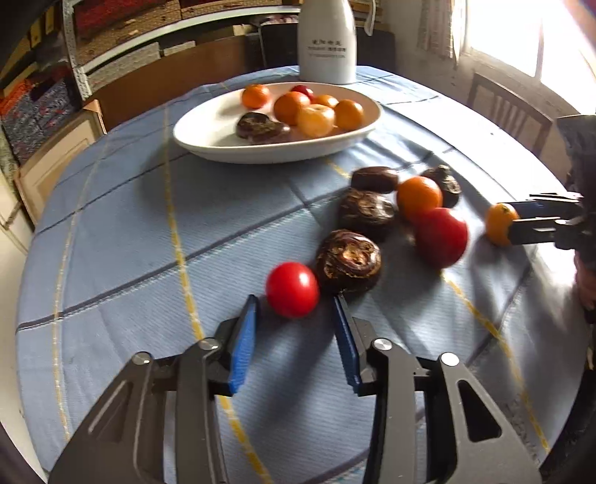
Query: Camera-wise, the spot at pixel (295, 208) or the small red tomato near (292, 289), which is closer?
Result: The small red tomato near (292, 289)
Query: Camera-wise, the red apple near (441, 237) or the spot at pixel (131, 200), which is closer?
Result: The red apple near (441, 237)
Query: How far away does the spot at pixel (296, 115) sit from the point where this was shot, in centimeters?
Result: 23.1 cm
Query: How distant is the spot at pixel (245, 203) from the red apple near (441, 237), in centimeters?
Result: 15.0 cm
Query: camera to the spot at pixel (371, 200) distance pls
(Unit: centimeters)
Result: 15.5 cm
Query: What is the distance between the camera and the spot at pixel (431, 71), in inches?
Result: 38.0 in
